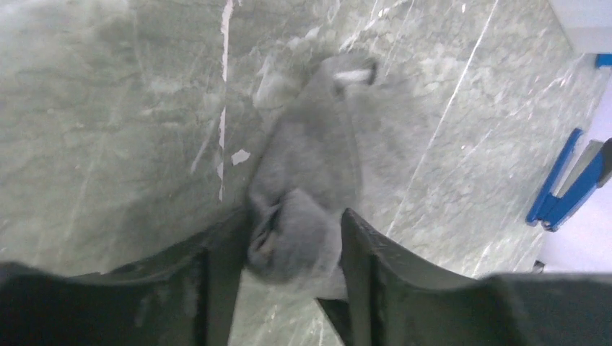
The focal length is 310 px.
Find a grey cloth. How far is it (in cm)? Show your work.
Pixel: (304, 187)
Edge pixels: (290, 291), (323, 60)
Size in pixels = sqrt((323 - 290)^2 + (291 - 60)^2) = 233 px
Physical size: about 11.8 cm
Depth = focal length * physical size / size in pixels = 310 * 11.8 / 233 = 15.7 cm
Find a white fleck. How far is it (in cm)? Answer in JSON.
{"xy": [241, 156], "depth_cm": 14.2}
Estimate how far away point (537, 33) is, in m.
0.276
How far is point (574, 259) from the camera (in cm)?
56.2
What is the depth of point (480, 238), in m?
0.353
